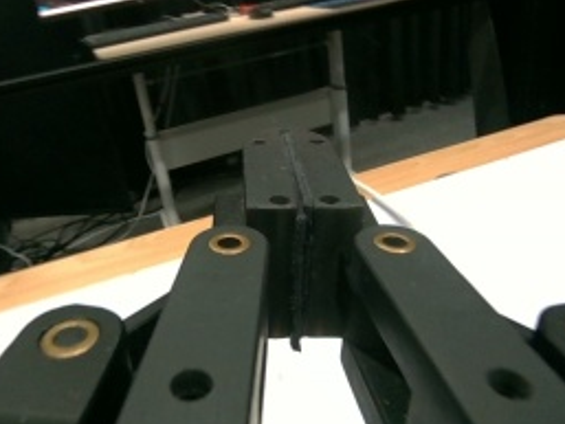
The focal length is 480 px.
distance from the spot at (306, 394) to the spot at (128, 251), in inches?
11.5
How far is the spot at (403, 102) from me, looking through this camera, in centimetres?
287.3
